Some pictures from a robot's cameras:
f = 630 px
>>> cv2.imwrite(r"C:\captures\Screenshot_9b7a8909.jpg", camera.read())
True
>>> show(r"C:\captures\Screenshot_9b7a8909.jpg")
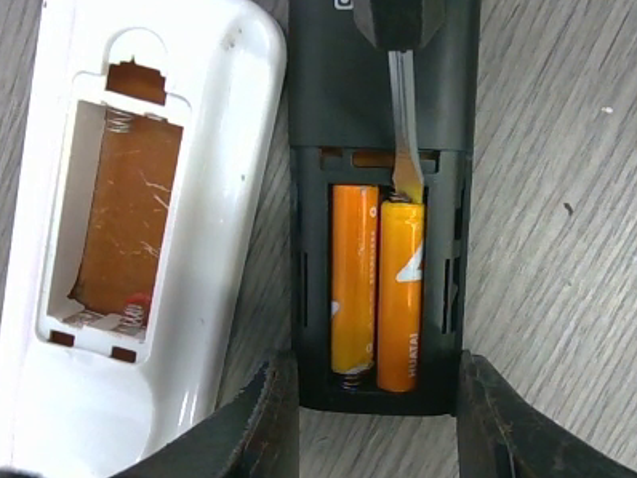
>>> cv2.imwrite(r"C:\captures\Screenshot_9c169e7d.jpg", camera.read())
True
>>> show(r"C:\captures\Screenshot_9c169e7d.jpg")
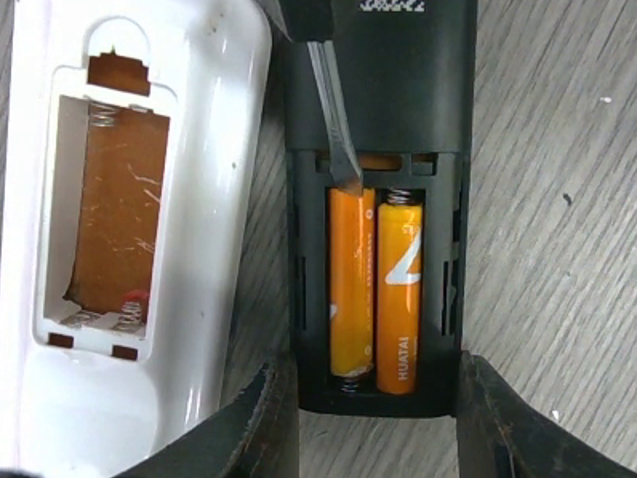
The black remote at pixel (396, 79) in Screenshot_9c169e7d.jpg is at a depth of 5in.
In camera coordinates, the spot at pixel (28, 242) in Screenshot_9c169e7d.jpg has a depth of 5in.
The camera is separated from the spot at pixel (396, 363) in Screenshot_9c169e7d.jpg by 5in.
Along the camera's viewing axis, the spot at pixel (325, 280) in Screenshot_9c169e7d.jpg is 5in out.
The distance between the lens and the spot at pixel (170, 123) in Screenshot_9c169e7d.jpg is 5in.
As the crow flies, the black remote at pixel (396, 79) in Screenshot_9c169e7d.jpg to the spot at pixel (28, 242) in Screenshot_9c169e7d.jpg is 3in.
